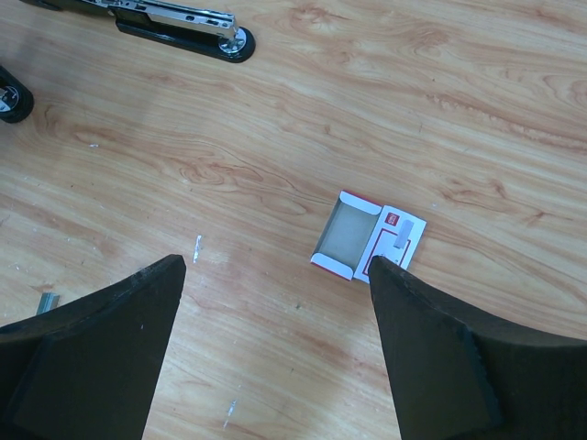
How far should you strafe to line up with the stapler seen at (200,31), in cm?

left by 8.6

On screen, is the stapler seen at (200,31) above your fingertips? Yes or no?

Yes.

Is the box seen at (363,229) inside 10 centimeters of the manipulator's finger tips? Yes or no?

No.

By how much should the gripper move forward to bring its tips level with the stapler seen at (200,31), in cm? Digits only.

29.7

